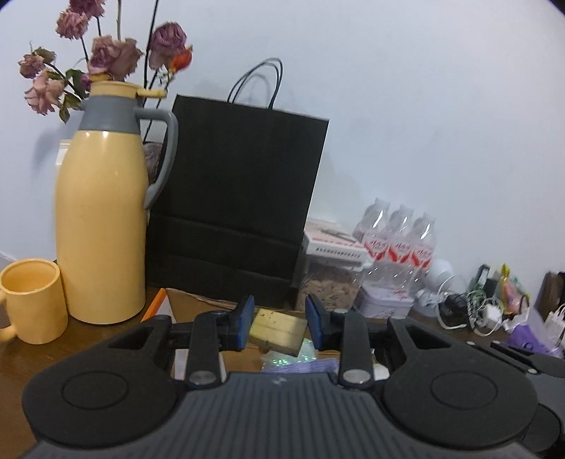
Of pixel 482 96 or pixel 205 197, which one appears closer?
pixel 205 197

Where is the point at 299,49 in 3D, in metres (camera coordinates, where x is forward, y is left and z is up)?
(0.437, -0.038, 0.377)

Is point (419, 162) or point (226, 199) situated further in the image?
point (419, 162)

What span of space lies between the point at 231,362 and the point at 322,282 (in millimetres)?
210

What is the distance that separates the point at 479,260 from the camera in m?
0.60

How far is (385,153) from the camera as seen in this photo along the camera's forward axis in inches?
20.01

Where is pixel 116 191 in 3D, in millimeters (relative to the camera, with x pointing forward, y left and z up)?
(263, 192, 52)

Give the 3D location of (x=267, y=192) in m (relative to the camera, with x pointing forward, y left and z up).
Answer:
(0.405, 0.021, 0.067)

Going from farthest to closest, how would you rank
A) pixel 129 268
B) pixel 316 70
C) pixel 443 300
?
1. pixel 443 300
2. pixel 316 70
3. pixel 129 268

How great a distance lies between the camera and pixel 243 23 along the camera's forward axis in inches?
16.19

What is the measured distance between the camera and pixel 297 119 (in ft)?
1.23

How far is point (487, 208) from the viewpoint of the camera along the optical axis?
1.824ft

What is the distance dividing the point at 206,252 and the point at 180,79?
35.4 cm

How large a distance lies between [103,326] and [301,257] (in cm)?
32.9

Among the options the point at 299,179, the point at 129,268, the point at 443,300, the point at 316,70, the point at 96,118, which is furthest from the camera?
the point at 443,300

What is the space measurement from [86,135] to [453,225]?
75.0 centimetres

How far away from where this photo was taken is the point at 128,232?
0.959 ft

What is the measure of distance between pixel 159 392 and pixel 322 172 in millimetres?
506

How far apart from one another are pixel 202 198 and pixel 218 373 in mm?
374

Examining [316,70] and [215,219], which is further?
[316,70]

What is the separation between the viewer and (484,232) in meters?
0.58

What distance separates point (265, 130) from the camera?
38.3 cm

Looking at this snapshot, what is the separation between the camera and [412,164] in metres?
0.52
